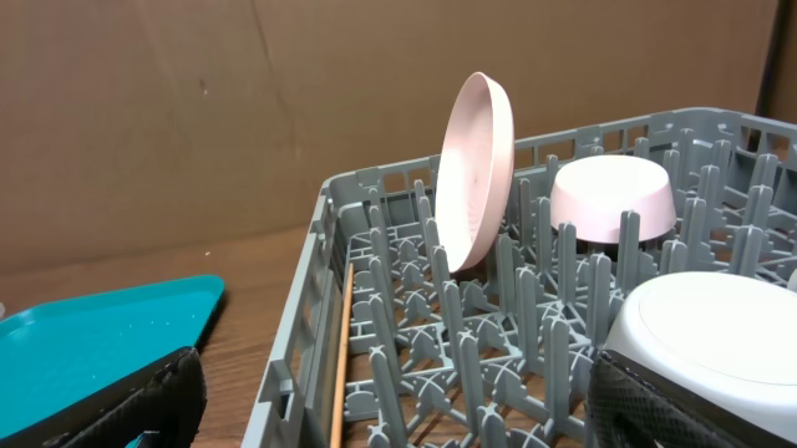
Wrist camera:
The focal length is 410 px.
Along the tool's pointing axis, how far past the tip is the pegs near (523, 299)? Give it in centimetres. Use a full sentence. The approach-axis offset between the TCP and the pegs near (523, 299) is 16.7 cm.
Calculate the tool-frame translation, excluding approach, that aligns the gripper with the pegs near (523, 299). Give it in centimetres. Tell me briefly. Go 9.0 cm to the right and 9.8 cm down.
